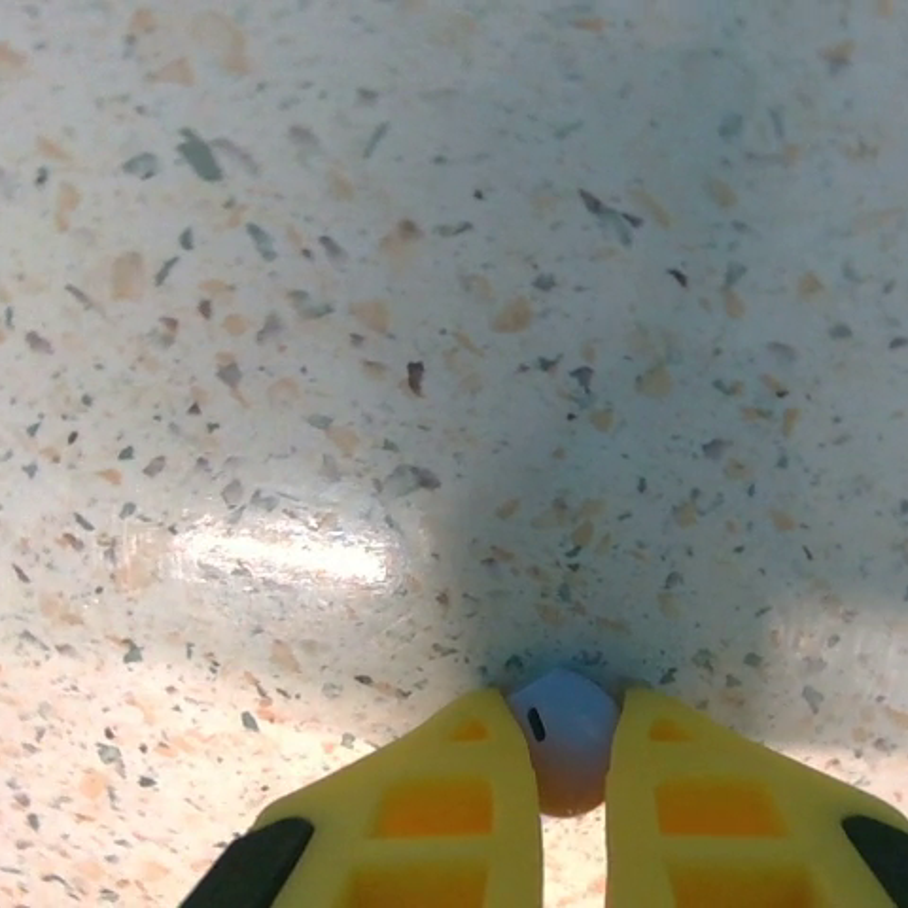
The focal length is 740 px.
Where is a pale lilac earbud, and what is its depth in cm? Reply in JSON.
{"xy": [562, 721], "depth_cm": 8.6}
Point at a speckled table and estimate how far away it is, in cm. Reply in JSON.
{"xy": [579, 284], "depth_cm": 7.5}
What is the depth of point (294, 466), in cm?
8.3
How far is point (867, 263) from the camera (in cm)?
7.4
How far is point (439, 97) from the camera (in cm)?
6.9
